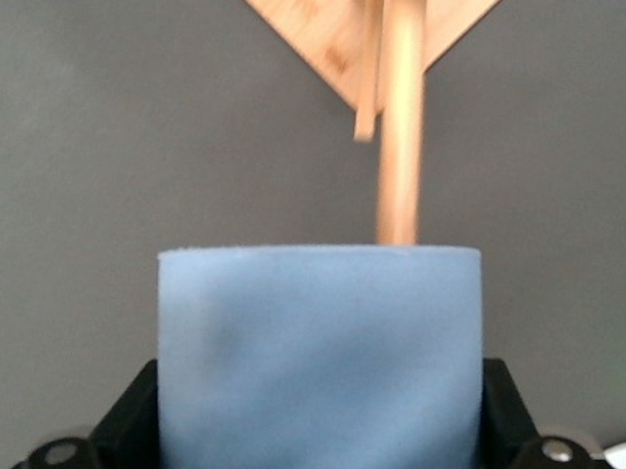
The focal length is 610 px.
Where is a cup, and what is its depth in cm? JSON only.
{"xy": [320, 399], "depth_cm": 11.7}
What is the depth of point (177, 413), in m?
0.13
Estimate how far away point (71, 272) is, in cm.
51.2
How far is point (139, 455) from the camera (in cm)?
12.8
